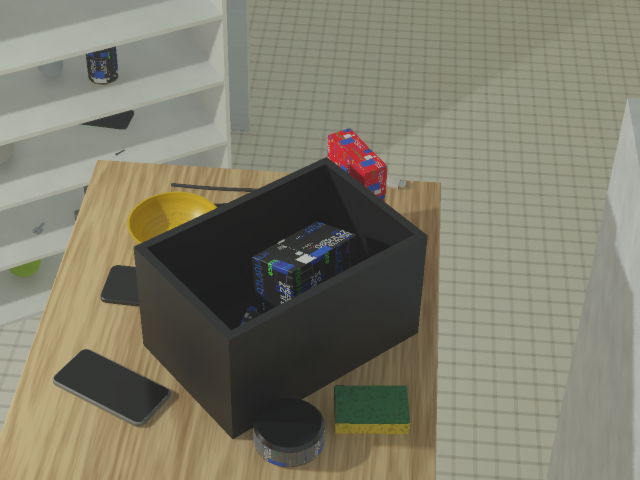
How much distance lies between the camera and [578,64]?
12.472 ft

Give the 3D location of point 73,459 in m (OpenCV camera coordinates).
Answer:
(-0.293, 0.261, 1.518)

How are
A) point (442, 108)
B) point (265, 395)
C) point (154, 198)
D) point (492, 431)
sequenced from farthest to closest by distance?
point (442, 108) → point (492, 431) → point (154, 198) → point (265, 395)

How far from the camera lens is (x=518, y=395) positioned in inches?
110.19

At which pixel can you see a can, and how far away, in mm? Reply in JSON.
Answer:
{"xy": [289, 432], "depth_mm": 1510}

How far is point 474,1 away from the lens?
4.065 meters

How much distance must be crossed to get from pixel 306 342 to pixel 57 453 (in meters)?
0.325

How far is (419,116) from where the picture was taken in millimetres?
3585

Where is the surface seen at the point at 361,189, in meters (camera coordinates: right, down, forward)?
(0.053, -0.065, 1.643)

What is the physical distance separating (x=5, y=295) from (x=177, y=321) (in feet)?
5.128

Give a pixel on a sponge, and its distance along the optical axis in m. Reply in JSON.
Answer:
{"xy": [371, 409], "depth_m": 1.552}

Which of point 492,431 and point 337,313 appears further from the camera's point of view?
point 492,431

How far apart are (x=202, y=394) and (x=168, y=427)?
0.187ft

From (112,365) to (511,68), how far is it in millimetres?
2404

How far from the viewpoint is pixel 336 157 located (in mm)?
1732

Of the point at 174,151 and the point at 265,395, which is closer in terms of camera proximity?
the point at 265,395

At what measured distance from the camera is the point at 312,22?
12.962 feet

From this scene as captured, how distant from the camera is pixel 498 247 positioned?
317.0cm

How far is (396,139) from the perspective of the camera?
3501 mm
